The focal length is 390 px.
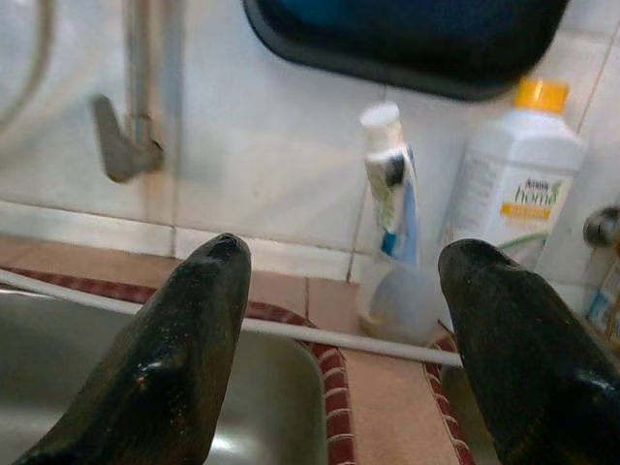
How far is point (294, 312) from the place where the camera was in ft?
1.20

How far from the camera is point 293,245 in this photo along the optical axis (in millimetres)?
422

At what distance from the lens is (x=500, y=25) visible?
310 millimetres

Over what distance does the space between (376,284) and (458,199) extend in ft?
0.41

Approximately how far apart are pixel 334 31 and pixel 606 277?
38.4 centimetres

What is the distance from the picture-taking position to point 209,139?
0.38 metres

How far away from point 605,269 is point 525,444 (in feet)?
1.49

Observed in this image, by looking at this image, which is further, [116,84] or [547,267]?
[547,267]

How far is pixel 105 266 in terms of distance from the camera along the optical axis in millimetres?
387

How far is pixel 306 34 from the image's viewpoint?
1.052ft

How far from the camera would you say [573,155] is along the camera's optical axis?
0.31m

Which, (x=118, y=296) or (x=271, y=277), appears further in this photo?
(x=271, y=277)

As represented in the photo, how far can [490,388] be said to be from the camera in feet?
0.25

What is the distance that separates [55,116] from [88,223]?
0.11 m

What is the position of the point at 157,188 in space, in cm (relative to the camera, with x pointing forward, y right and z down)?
(40.0, -15.6, -3.8)

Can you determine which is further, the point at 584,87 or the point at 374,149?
the point at 584,87

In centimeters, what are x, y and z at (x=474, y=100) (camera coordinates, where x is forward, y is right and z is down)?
(36.1, 15.4, -11.7)
